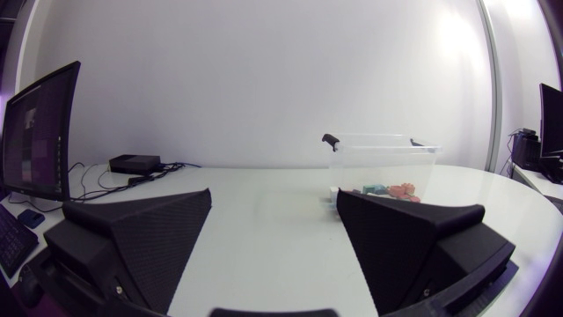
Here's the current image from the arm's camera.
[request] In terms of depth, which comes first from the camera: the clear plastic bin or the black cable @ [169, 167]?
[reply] The clear plastic bin
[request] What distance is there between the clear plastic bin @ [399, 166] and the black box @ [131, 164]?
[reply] 90.9 cm
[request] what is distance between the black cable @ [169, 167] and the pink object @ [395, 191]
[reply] 81.0 cm
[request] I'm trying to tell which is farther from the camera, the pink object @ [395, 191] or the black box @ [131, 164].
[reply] The black box
